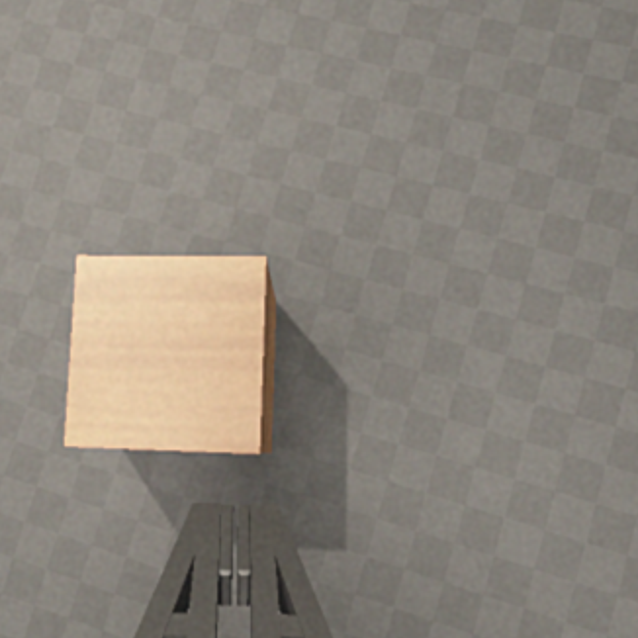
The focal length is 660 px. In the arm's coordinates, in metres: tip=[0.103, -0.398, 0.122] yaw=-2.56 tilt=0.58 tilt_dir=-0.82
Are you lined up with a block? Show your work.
Block: pixel (173, 355)
Spot straight below the gripper: (269, 488)
Offset right in the picture ≈ -0.018 m
Offset up in the picture ≈ 0.032 m
Picture right, in the arm's axes = (cos(yaw), sin(yaw)) = (cos(-2.56), sin(-2.56)) = (-0.836, -0.549)
Picture up, in the arm's axes = (-sin(yaw), cos(yaw)) = (0.549, -0.836)
Move = offset right × picture right + offset up × picture up = -0.018 × (-0.836, -0.549) + 0.032 × (0.549, -0.836) = (0.033, -0.017) m
Target = tip + move = (0.103, -0.398) + (0.033, -0.017) = (0.136, -0.415) m
Distance to move = √(0.033² + (-0.017)²) = 0.037 m
Lined up (within 0.02 m)? 0.037 ≥ 0.02, so no
